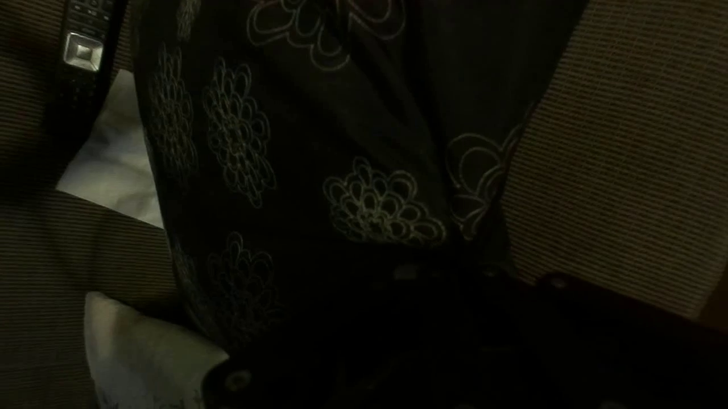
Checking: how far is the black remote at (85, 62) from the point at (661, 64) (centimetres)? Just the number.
59
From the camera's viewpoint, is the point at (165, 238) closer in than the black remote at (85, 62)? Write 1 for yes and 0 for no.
0
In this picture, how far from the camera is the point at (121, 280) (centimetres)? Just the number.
57
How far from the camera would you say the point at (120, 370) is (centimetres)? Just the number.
51
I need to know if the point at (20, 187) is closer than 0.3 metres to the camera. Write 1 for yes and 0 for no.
0
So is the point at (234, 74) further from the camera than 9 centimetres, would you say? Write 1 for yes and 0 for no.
1
